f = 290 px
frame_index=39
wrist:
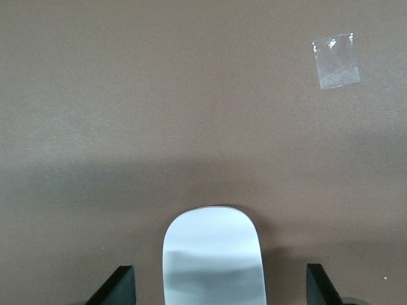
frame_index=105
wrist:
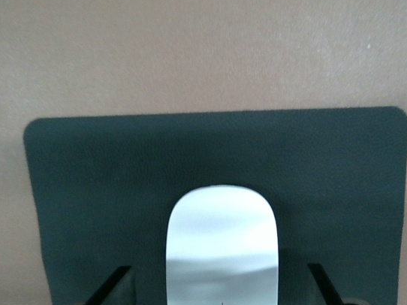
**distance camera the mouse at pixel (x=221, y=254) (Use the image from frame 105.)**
0.155 metres

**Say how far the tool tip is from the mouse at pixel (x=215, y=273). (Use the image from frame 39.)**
0.010 metres

